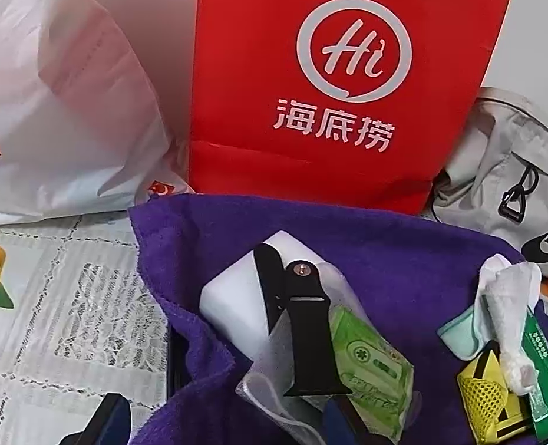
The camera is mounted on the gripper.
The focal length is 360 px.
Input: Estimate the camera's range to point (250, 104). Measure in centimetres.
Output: 27.4 cm.
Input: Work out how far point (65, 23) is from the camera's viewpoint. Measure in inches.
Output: 6.2 in.
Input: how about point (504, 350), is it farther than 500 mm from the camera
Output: Nope.
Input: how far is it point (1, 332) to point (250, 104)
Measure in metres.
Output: 0.245 m.
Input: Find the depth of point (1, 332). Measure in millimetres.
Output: 181 mm.
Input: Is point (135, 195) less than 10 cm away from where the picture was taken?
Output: Nope.
